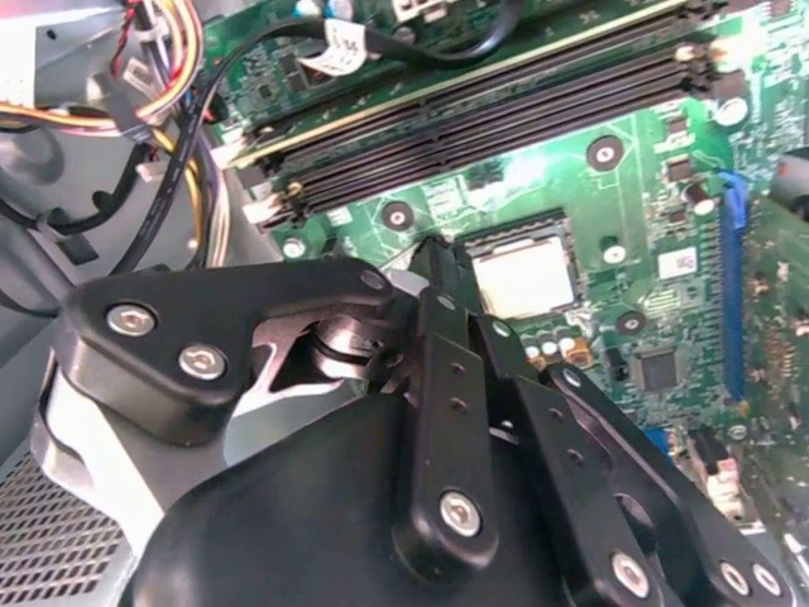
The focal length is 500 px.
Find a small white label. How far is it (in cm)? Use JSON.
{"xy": [679, 264], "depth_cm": 18.8}
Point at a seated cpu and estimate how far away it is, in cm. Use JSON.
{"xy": [525, 278], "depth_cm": 18.9}
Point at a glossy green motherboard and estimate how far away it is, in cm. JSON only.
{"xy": [645, 209], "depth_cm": 17.6}
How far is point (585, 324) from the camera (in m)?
0.206
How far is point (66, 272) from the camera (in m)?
0.225
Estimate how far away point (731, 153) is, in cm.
16.3
